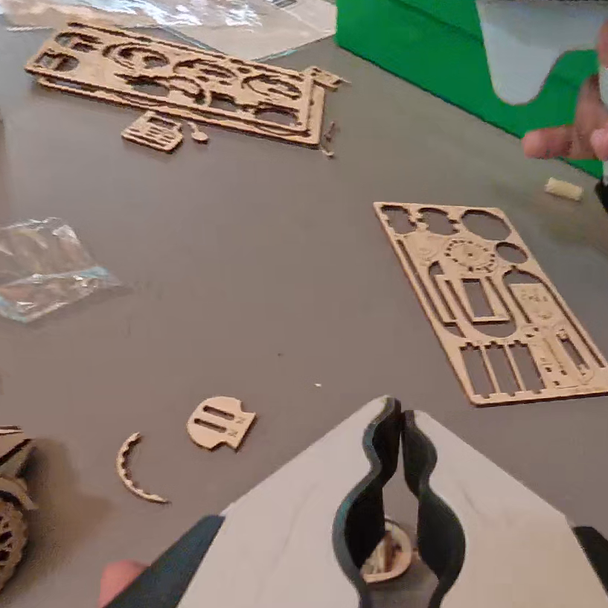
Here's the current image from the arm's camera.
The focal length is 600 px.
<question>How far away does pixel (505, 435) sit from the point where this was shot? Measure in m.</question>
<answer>It's 0.26m away.</answer>
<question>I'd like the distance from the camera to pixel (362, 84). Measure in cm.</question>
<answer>Roughly 53cm.</answer>
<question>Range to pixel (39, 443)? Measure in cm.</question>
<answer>That's 23cm.</answer>
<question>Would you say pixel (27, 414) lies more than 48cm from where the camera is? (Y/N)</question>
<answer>N</answer>
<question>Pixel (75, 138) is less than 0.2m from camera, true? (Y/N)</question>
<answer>N</answer>
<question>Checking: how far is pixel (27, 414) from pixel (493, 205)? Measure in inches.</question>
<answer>Best guess: 12in.</answer>
